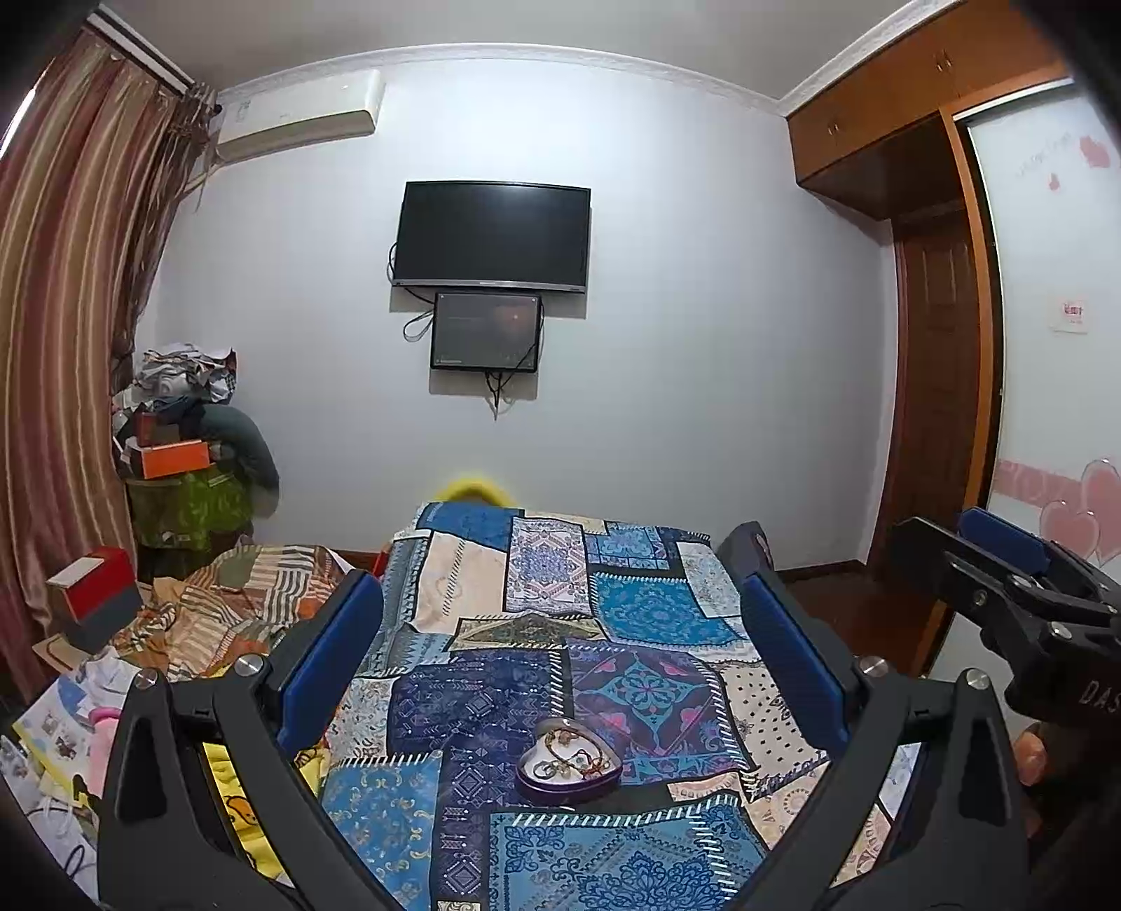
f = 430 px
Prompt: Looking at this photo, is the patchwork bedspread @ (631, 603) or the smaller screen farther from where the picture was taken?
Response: The more distant is the smaller screen.

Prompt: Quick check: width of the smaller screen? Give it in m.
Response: 0.382 metres or so.

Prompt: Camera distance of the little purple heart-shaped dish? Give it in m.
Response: The depth is 0.310 metres.

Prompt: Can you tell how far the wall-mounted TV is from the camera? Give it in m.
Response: Somewhere near 1.437 metres.

